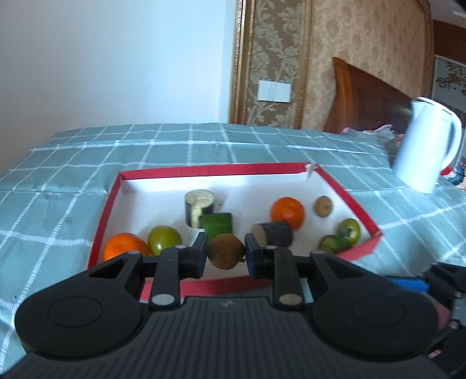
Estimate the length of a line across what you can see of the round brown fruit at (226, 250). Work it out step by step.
Physical size: about 2.5 cm
Endpoints: (226, 233), (226, 270)
Size in pixels = 270 - 233 = 37 px
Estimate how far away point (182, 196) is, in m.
0.300
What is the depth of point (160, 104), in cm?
80.2
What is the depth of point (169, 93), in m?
0.794
